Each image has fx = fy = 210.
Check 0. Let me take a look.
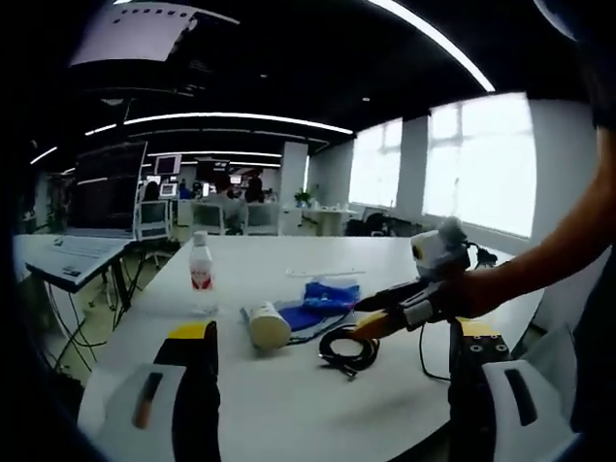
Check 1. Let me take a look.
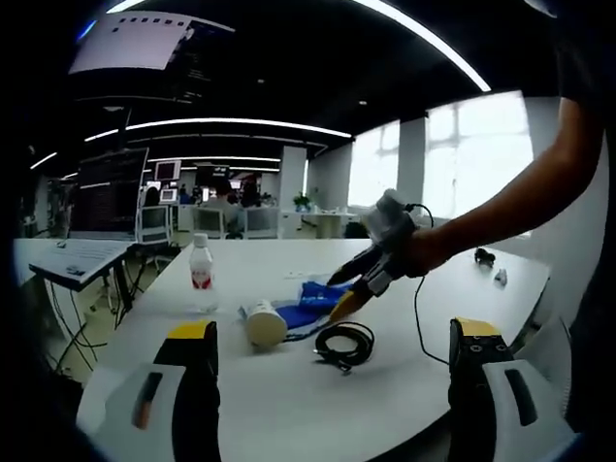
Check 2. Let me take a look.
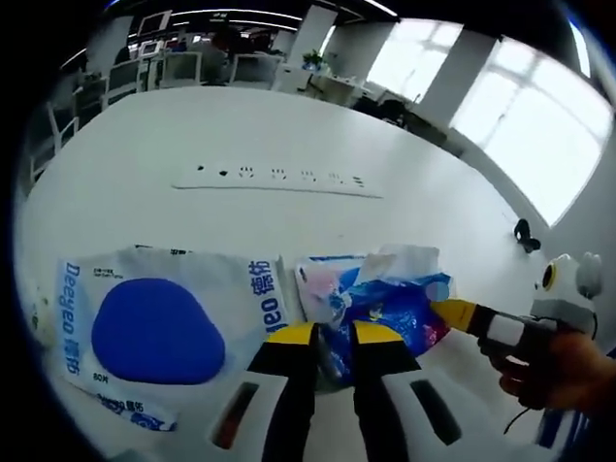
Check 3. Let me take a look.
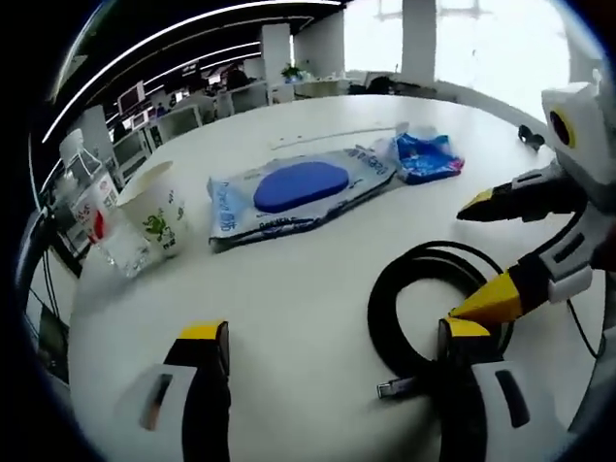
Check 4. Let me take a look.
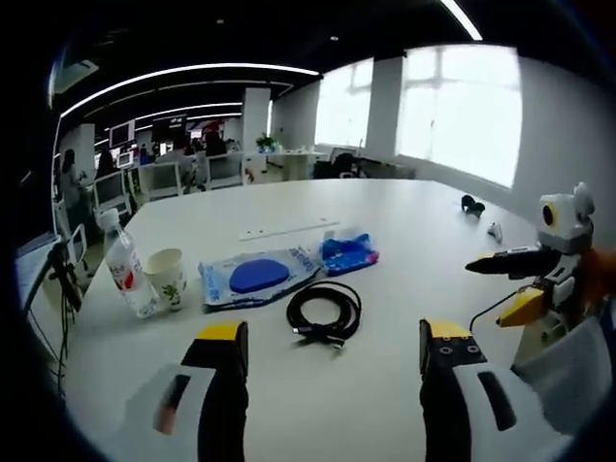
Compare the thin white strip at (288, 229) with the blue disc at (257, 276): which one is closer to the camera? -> The blue disc
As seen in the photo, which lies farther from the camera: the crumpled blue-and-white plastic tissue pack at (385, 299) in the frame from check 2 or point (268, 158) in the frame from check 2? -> Point (268, 158) in the frame from check 2
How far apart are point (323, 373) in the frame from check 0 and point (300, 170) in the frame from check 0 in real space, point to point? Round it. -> Roughly 6.1 metres
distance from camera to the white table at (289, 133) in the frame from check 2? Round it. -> Roughly 0.4 metres
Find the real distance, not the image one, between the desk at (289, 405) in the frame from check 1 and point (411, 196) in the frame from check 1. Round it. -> Roughly 3.4 metres
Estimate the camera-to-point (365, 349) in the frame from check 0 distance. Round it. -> Roughly 0.3 metres
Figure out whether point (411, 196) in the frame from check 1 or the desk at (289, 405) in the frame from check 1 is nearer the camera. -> The desk at (289, 405) in the frame from check 1
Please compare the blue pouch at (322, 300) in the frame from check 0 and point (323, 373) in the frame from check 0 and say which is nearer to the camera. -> Point (323, 373) in the frame from check 0
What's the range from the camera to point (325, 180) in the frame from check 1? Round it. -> Roughly 6.1 metres
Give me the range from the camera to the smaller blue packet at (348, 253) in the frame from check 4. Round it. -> Roughly 0.4 metres
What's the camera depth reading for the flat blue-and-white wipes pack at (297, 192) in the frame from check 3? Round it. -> Roughly 0.2 metres
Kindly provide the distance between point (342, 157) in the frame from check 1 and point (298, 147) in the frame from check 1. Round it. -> Roughly 1.5 metres
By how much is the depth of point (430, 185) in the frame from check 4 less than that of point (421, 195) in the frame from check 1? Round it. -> 1.3 metres
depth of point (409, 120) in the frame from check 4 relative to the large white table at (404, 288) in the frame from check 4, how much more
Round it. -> Roughly 2.0 metres
